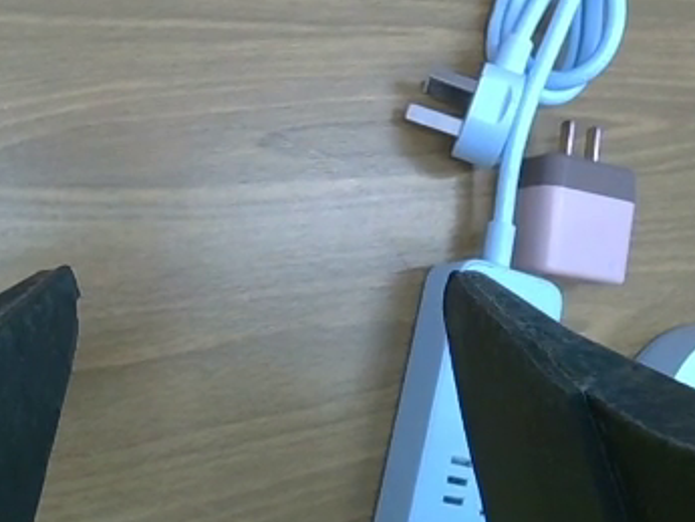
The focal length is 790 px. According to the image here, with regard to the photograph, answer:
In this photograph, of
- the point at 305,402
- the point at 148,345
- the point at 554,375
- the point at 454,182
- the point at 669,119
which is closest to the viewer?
the point at 554,375

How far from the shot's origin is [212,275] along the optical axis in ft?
0.871

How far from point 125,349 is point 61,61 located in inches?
3.78

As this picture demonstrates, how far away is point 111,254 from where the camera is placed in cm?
25.2

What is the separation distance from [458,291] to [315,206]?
14.2 centimetres

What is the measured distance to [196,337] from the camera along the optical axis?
26.3 cm

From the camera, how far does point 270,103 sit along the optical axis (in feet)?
0.903

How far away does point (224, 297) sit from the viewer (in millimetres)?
267

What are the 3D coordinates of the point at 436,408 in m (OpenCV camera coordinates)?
(0.029, 0.048, 0.267)

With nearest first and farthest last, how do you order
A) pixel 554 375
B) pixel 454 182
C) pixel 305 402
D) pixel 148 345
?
pixel 554 375
pixel 148 345
pixel 305 402
pixel 454 182

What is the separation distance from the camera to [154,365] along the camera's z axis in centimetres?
25.7

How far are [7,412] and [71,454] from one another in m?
0.141

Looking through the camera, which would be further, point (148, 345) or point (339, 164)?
point (339, 164)

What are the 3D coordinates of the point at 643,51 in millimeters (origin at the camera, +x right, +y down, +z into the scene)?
(128, -91, 345)

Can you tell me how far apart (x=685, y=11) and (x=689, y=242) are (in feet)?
0.342

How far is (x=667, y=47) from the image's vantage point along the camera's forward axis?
0.350m

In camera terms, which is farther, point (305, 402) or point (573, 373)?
point (305, 402)

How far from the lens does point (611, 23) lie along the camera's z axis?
11.65 inches

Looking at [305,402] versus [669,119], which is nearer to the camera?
[305,402]

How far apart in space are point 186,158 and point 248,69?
0.129 feet

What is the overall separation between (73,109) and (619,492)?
0.710 feet

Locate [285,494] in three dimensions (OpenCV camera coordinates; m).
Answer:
(-0.022, 0.079, 0.274)

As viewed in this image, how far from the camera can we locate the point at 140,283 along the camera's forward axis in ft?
0.838
